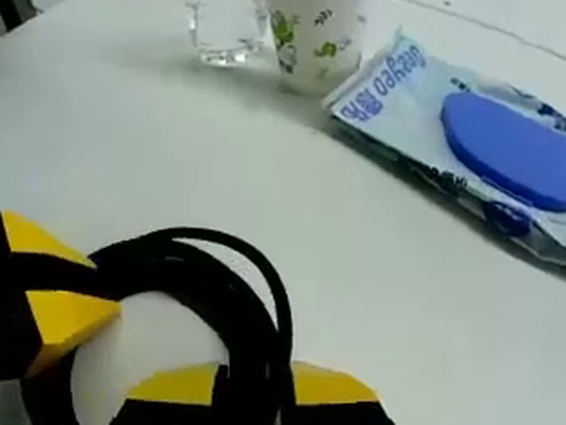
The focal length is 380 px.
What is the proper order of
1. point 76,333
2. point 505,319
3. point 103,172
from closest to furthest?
point 76,333 → point 505,319 → point 103,172

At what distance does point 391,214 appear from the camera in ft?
0.568

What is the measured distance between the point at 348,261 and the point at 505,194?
0.290 ft

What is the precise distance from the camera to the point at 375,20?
1.038 ft

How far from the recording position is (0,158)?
0.215 meters

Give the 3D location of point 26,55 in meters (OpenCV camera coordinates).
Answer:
(-0.291, -0.180, 0.337)

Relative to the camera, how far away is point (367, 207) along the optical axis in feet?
0.579

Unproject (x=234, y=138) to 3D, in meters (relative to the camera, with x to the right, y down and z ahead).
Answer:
(-0.027, -0.042, 0.211)

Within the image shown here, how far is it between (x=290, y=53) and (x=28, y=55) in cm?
32.4

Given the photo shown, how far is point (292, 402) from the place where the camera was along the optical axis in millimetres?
84

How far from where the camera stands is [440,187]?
17.5cm

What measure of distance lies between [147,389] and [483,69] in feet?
0.998

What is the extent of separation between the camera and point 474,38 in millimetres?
296

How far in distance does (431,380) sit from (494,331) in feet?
0.115

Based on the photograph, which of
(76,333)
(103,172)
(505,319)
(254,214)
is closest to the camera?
(76,333)

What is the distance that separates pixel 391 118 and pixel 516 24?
0.281 meters

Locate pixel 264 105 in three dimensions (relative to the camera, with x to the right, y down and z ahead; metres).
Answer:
(-0.011, -0.066, 0.230)

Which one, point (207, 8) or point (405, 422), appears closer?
point (405, 422)

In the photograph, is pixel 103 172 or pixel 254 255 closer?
pixel 254 255

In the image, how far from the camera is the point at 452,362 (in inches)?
4.99

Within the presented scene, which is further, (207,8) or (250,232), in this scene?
(207,8)

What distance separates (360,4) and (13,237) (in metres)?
0.200

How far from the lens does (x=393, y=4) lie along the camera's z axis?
34.5cm
